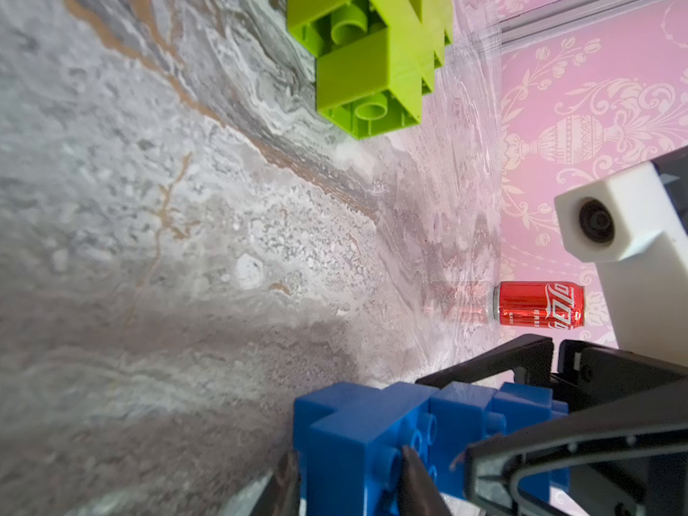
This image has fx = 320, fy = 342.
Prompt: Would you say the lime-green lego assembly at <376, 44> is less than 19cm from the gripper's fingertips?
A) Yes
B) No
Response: A

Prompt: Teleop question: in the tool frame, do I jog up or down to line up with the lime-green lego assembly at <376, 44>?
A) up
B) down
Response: A

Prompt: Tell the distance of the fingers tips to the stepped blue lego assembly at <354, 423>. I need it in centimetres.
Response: 1.2cm

